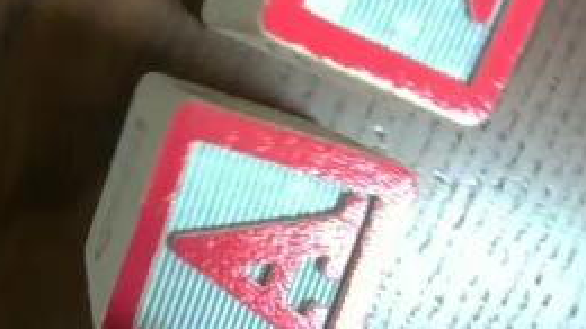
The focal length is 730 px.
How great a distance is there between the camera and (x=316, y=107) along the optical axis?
0.113 meters

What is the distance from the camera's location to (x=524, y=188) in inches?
5.04

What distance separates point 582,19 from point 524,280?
0.044 m

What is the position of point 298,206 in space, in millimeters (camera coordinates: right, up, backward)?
(0, -5, -84)

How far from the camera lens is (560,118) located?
127mm

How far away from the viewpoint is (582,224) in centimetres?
13.3

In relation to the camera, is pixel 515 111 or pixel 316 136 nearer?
pixel 316 136

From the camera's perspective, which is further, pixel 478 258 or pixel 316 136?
pixel 478 258

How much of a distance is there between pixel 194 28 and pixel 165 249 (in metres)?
0.038

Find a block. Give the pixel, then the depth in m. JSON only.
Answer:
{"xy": [246, 251], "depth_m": 0.083}

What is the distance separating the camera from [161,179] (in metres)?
0.079

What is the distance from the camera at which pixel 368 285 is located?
88 mm

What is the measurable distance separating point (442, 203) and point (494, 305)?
0.84 inches

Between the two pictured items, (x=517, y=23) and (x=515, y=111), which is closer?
(x=517, y=23)

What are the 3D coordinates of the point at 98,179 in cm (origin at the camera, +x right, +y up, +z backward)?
(-2.9, -0.2, -10.5)

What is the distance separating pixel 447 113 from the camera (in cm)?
8.6

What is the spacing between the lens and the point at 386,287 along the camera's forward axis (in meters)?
0.124
